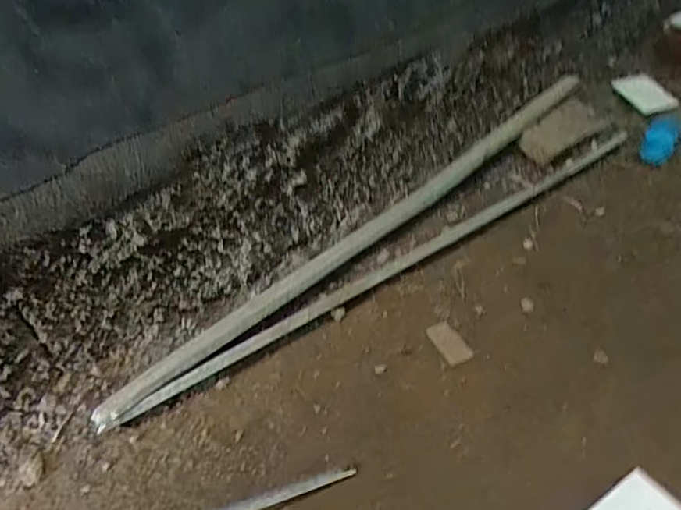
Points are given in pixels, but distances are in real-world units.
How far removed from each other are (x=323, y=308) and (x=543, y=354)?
313mm

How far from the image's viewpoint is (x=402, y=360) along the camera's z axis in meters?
0.749

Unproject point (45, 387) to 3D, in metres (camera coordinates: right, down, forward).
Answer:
(-0.369, 0.167, 0.681)

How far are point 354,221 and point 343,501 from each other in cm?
44.3

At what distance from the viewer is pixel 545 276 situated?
0.850 meters

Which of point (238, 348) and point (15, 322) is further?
point (238, 348)

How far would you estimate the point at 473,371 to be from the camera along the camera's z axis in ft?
2.365

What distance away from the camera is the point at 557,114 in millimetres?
1105

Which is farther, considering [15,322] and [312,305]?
[312,305]

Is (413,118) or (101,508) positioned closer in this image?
(101,508)

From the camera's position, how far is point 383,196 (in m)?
0.929

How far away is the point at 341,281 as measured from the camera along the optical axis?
84.0cm

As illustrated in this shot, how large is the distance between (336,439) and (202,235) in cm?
31.4

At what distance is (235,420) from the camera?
0.690m

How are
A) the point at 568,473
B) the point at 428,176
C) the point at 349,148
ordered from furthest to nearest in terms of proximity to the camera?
the point at 428,176, the point at 349,148, the point at 568,473

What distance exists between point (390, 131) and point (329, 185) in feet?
0.437

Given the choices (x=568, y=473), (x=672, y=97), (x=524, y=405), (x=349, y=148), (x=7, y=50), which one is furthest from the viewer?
(x=672, y=97)

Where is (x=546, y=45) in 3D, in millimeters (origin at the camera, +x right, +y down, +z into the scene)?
(404, -411, 1069)

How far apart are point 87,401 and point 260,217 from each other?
0.328m

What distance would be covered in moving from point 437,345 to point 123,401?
41.1cm

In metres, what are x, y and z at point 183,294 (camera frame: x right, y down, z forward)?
(-0.216, 0.055, 0.753)

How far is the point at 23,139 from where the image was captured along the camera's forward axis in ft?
1.647

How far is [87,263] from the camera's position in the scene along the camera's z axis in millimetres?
636
